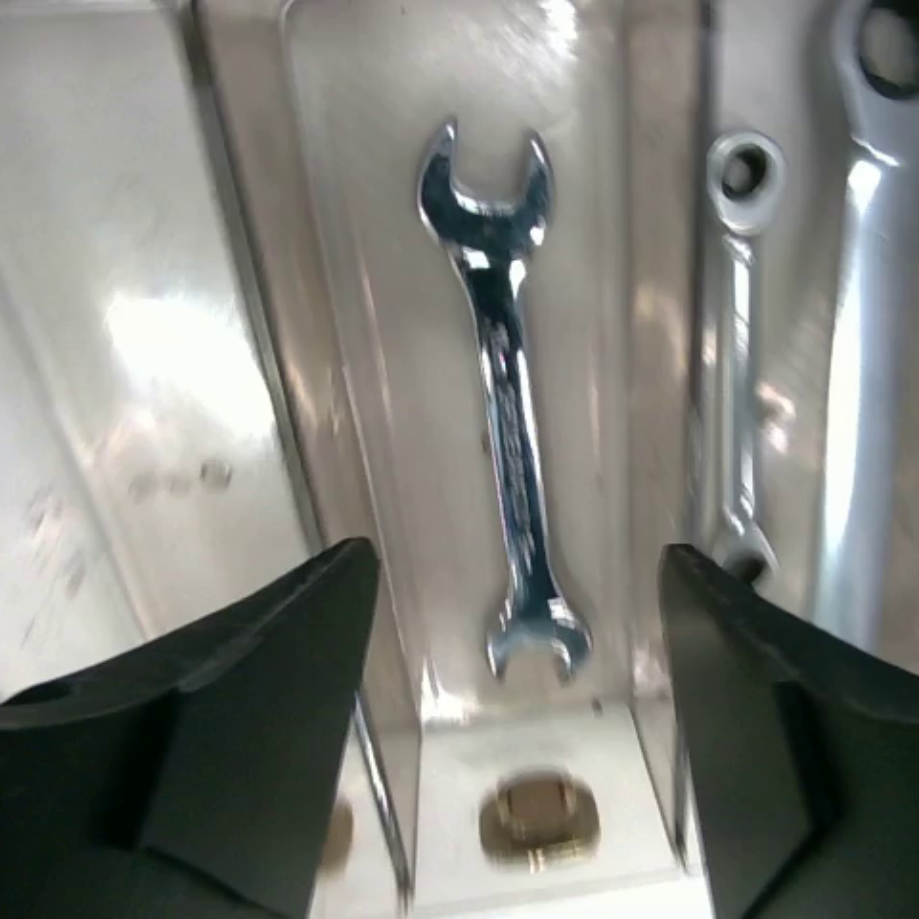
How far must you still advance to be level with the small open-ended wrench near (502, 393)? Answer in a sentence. Projected onto the approach axis, the distance from the fingertips to the small open-ended wrench near (502, 393) comes to 6.3 centimeters.
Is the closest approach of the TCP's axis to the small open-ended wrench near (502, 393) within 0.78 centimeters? no
